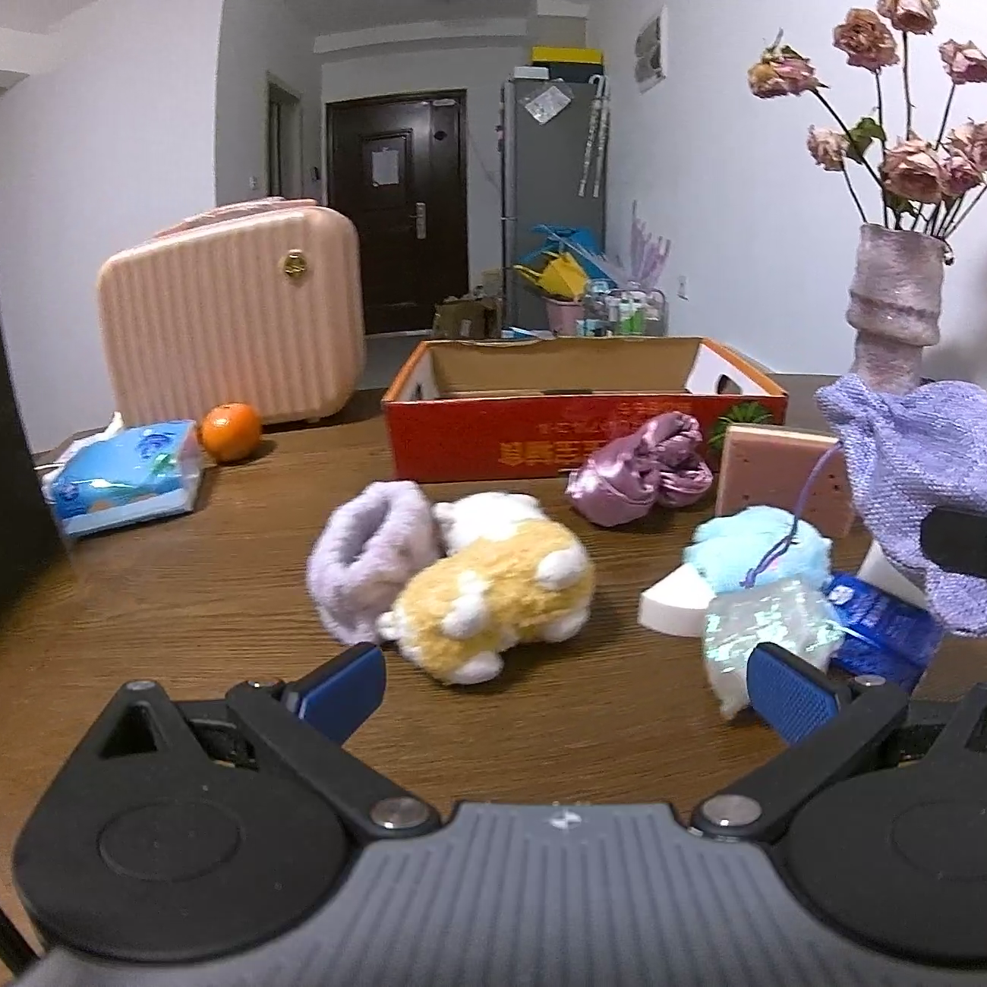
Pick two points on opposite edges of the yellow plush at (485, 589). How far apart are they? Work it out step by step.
True size ≈ 7.8 cm
Edge pixels: (432, 562), (575, 634)
Apparent size = √((575 − 432)² + (634 − 562)²) = 160 px
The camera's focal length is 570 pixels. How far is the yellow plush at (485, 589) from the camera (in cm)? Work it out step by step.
Depth = focal length × true size ÷ apparent size = 570 × 7.8 ÷ 160 = 27.8 cm
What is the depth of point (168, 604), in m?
0.304
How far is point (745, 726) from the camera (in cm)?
24.1
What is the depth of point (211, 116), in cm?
179.9
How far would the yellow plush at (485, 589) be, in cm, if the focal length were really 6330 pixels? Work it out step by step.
Depth = focal length × true size ÷ apparent size = 6330 × 7.8 ÷ 160 = 308.6 cm
